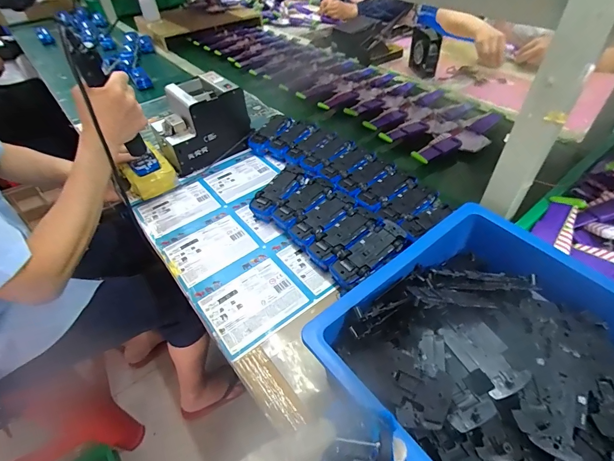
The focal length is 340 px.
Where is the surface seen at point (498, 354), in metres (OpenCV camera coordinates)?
(0.199, 0.129, 0.355)

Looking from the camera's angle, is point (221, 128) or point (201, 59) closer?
point (221, 128)

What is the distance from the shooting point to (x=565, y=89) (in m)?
0.364

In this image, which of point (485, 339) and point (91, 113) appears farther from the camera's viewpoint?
point (91, 113)

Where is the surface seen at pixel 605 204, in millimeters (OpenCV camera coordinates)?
(432, -38, 492)

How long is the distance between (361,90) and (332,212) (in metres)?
0.529

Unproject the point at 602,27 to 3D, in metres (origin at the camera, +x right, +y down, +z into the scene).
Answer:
(0.277, -0.190, 0.320)

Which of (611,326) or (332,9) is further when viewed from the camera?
(332,9)

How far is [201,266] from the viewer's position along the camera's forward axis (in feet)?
1.889

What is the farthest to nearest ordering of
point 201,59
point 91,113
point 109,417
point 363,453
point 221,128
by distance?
point 201,59 > point 109,417 > point 221,128 > point 91,113 > point 363,453

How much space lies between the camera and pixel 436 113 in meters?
0.853

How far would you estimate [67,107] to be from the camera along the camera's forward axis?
3.690ft

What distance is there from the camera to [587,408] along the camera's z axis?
0.328m

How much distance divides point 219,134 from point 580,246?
67.2 cm

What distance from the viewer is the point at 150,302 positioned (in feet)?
2.616

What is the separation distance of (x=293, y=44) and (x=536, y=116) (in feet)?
3.702

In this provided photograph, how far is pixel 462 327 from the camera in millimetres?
380

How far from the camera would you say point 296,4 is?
1.690 meters

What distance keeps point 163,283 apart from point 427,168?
73.7cm

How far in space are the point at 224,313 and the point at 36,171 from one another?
674 mm

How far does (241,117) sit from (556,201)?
606 mm

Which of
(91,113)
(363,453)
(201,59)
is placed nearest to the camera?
(363,453)

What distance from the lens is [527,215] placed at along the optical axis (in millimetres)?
510
